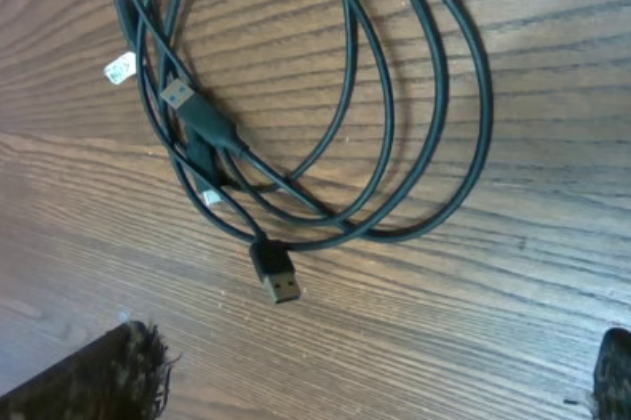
With respect to the gripper tips, the lateral displacement of the black USB plug at pixel (278,275) is 5.0cm to the left.
